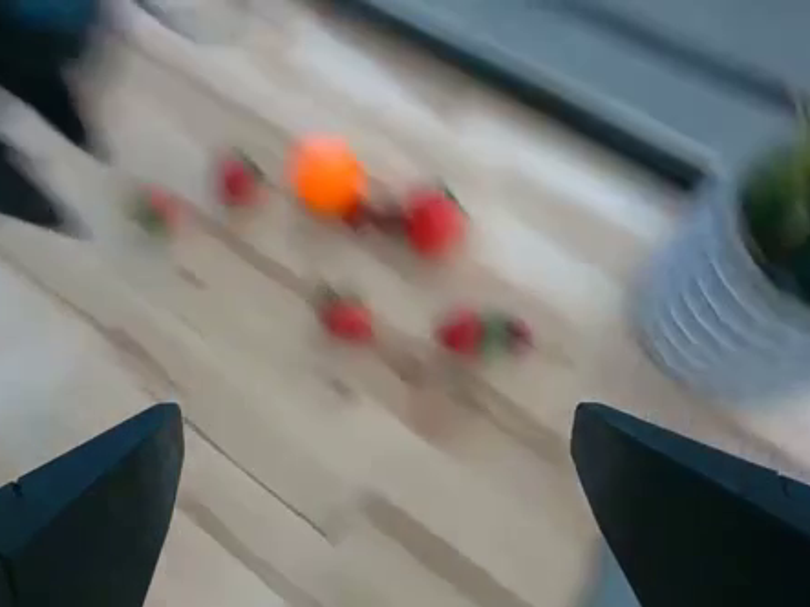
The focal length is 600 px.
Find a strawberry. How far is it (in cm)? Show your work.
Position in the image: (242, 176)
Edge pixels: (240, 152), (240, 205)
Apparent span = 205 - 152 = 53 px
Real span ≈ 4.0 cm
Distance = focal length · real span / apparent span = 600 · 4.0 / 53 = 45.3 cm
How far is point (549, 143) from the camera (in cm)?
47.2
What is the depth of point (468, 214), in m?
0.452
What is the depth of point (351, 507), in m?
0.379
